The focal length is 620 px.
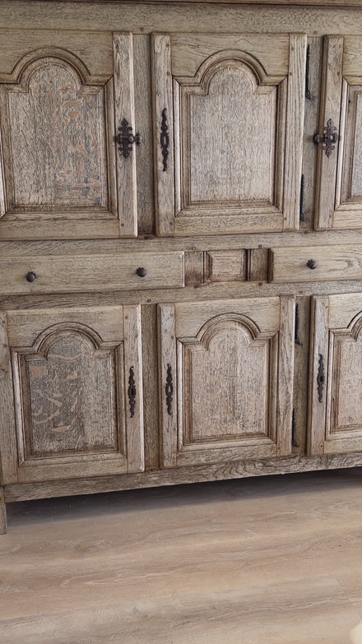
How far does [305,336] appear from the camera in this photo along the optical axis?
209 centimetres

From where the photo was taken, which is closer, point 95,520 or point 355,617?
point 355,617

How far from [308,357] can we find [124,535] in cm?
84

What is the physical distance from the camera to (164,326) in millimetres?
1990

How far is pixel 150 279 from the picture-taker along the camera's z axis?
6.38 ft

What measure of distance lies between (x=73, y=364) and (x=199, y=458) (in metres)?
0.53

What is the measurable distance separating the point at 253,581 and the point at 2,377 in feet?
3.13

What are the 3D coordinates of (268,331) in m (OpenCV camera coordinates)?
(0.29, 0.03, 2.06)

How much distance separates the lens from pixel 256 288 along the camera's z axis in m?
2.02

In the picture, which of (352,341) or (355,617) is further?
(352,341)

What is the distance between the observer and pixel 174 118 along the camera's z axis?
184cm

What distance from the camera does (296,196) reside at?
77.2 inches

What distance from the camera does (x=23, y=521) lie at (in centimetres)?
214

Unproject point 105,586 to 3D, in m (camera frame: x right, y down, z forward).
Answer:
(-0.21, 0.75, 1.81)

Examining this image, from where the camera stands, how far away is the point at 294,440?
7.12 ft

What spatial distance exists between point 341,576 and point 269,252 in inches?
38.9

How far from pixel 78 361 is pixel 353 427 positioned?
97cm

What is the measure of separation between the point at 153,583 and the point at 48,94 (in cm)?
143

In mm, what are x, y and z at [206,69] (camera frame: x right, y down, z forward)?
(76, -745, 1816)

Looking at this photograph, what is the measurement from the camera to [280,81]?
1.86m
